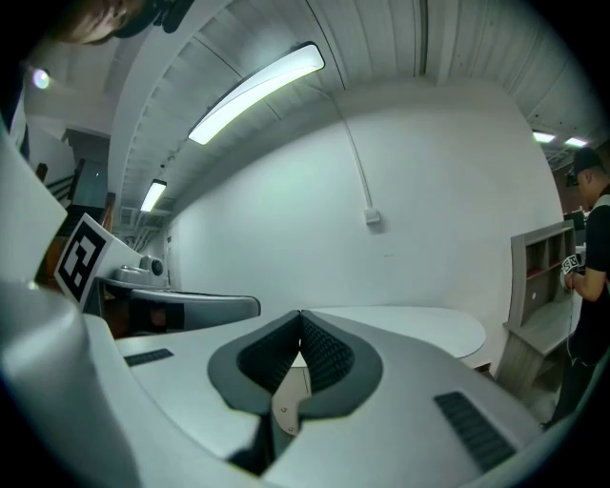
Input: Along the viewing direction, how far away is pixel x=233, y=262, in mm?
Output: about 1402mm
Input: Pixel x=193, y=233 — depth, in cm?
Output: about 182.8cm
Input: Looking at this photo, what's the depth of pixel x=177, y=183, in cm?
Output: about 182.4cm
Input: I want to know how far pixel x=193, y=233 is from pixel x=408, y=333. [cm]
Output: about 250.1cm
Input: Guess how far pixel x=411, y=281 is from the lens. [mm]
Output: about 731mm
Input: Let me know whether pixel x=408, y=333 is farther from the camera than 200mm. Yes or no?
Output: yes
